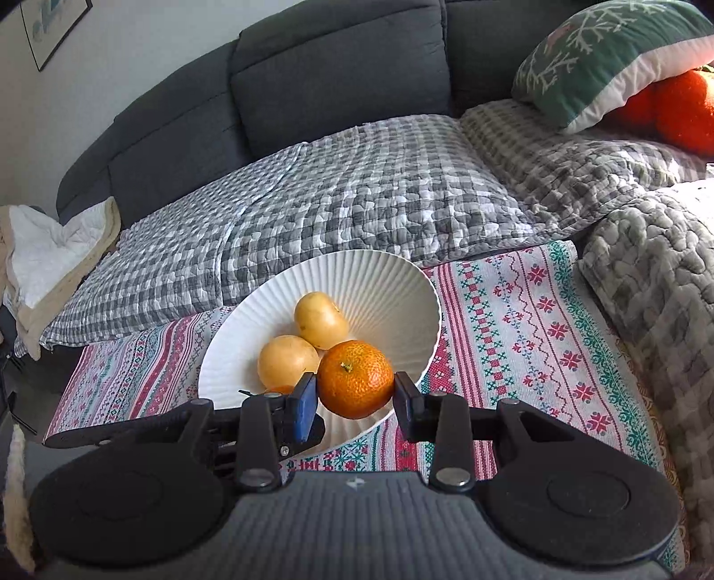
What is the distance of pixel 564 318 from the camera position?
0.722 ft

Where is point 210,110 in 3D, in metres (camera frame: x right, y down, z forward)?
(-0.409, -0.549, 0.766)

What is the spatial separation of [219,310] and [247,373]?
0.14 metres

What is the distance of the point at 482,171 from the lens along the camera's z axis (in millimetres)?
377

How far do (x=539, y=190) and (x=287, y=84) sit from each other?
661mm

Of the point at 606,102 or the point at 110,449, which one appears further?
the point at 606,102

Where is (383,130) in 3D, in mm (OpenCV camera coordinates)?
(58, -350, 607)

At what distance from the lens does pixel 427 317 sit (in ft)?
0.76

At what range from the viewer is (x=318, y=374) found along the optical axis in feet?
0.44

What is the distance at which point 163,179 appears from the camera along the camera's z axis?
0.85 meters

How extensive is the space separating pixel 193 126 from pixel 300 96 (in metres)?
0.36

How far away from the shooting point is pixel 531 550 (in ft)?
0.11

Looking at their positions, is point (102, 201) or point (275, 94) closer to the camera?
point (275, 94)

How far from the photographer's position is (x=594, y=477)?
0.05 metres

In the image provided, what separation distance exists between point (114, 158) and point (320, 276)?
3.652 ft

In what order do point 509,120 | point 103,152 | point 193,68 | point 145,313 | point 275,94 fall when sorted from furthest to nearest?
1. point 103,152
2. point 193,68
3. point 275,94
4. point 509,120
5. point 145,313

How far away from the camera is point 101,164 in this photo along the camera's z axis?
904 mm

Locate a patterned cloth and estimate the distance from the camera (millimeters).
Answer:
(535, 321), 230 millimeters
